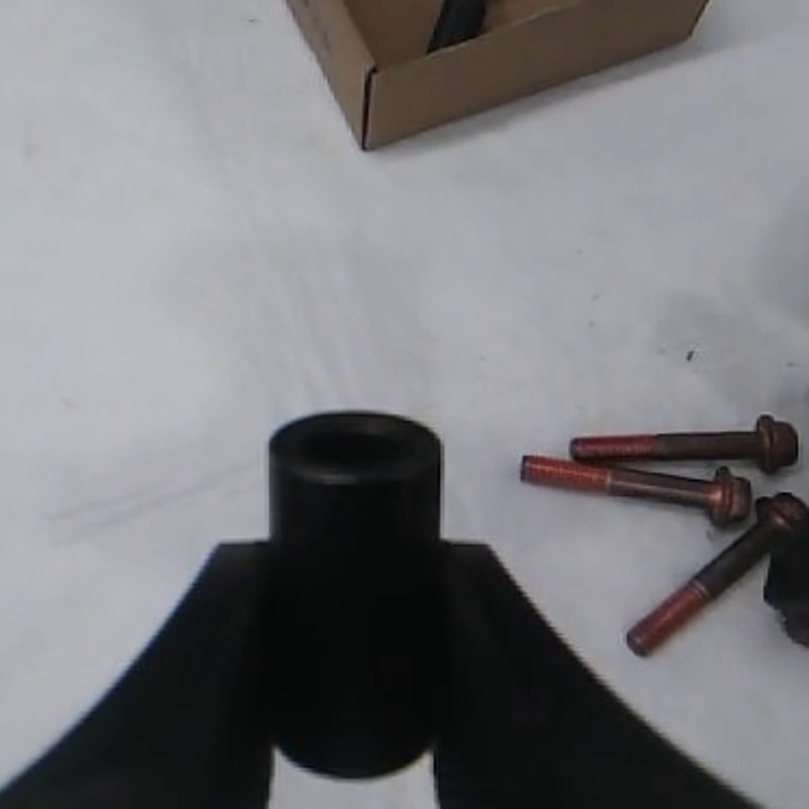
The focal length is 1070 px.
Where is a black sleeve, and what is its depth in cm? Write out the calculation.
Pixel: (356, 584)
Edges: (341, 777), (368, 413)
Size in the image = sqrt((368 - 341)**2 + (777 - 413)**2) = 365 px
Physical size ~ 3.7 cm
Distance from the camera = focal length * physical size / size in the image = 1070 * 3.7 / 365 = 10.8 cm
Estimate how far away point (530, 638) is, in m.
0.093
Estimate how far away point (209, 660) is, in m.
0.089
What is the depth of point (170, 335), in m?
0.374
